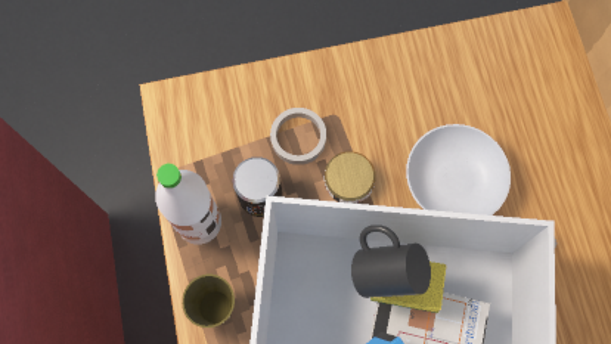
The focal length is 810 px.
Operator: What's the z-distance of the mug located at [390, 267] from the camera?
Robot: ~1.14 m
Operator: Camera distance of the bowl located at [458, 172]?
Robot: ~1.37 m
Operator: Estimate the distance between the camera and the cup located at [208, 300].
Robot: ~1.32 m
Operator: Which is the far one, the spot at [220, 293] or the spot at [145, 272]?
Robot: The spot at [145, 272]
Operator: Report the depth value at the spot at [135, 186].
Robot: ~2.27 m
